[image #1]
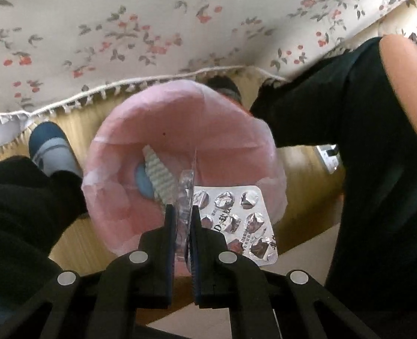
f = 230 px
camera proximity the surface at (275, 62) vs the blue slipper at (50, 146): The surface at (275, 62).
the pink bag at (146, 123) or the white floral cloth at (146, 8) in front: The white floral cloth.
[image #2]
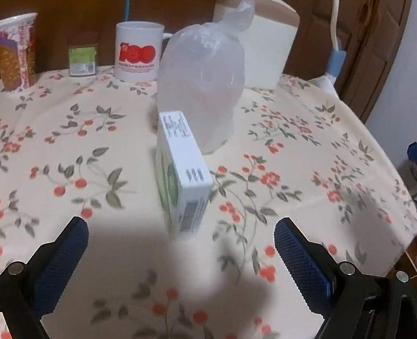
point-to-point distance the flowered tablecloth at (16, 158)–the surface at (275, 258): 280 millimeters.
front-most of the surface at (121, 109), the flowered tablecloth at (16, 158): The flowered tablecloth at (16, 158).
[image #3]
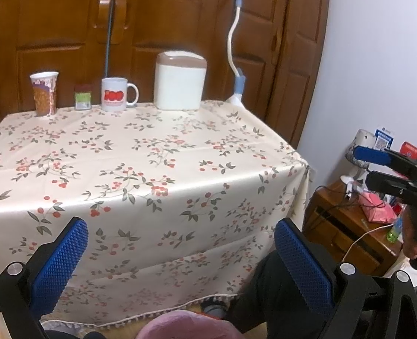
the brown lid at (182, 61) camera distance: 656 millimeters.
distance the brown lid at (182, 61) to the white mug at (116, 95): 229 millimeters.
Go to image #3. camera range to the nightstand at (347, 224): 854 millimeters.
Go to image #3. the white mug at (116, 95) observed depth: 622 millimeters.
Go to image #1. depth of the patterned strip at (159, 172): 533 millimeters.
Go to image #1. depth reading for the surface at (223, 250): 88 millimeters.
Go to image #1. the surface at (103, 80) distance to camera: 292 millimeters.
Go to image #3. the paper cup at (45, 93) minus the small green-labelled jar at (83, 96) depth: -110 millimeters.
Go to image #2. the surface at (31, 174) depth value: 177 millimeters.
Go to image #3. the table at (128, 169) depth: 400 millimeters.
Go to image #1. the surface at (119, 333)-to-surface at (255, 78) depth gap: 400 millimeters.
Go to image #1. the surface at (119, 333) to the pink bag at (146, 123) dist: 378 millimeters.
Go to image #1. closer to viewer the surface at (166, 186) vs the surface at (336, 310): The surface at (336, 310).
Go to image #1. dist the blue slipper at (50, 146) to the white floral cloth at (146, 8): 427 millimeters.
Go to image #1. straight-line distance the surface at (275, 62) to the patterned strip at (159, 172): 352 millimeters.
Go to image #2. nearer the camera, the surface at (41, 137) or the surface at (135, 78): The surface at (41, 137).
